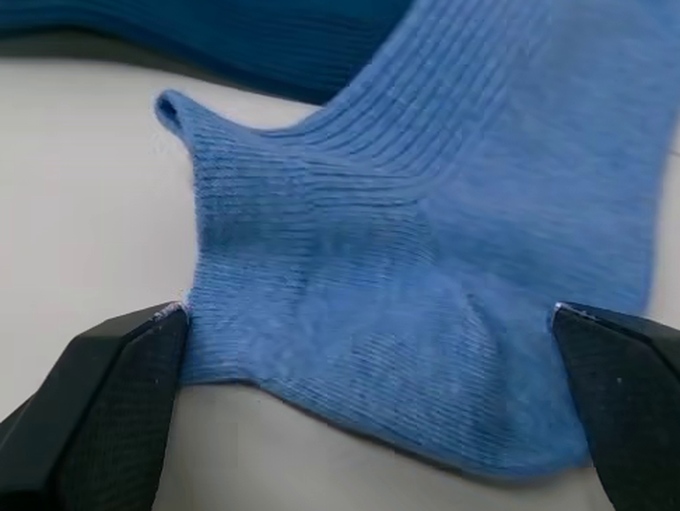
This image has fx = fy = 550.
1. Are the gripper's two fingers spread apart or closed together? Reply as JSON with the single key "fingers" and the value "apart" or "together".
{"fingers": "apart"}
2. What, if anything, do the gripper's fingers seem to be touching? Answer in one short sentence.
The fingers seem to be touching a ribbed knitted garment that looks like a sock.
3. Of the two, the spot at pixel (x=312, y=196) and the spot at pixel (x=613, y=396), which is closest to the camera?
Pretty sure it's the spot at pixel (x=613, y=396).
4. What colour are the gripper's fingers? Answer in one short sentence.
The gripper's fingers are black.
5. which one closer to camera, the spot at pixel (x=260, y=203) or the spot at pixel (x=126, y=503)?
The spot at pixel (x=126, y=503), by the look of it.
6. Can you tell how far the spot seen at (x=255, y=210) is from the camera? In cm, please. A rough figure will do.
Somewhere near 10 centimeters.
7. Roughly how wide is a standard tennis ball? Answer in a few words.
About 6.7 centimetres
